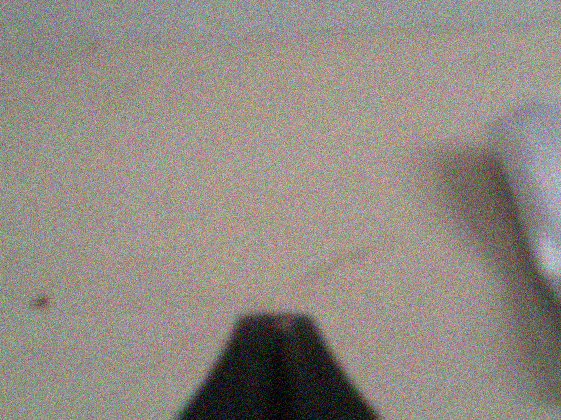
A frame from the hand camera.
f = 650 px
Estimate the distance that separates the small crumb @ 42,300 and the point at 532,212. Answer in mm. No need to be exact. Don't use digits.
two hundred ninety-one millimetres
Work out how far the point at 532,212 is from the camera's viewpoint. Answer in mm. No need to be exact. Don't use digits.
three hundred eighty-eight millimetres
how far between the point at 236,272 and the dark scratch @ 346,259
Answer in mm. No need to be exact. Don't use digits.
sixty-six millimetres
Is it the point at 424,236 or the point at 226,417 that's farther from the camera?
the point at 424,236
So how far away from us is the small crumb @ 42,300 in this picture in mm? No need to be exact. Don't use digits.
three hundred seventy-eight millimetres
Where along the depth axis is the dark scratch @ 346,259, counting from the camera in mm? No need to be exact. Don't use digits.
three hundred ninety-three millimetres
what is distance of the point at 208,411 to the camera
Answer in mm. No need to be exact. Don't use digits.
eighty-three millimetres
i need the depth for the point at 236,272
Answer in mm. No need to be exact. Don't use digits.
three hundred eighty-eight millimetres
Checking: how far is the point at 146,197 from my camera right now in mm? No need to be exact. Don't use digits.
four hundred fifty-four millimetres
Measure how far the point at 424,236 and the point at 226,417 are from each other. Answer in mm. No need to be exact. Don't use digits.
three hundred thirty-eight millimetres
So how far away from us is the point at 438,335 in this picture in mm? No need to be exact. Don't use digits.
three hundred forty-two millimetres
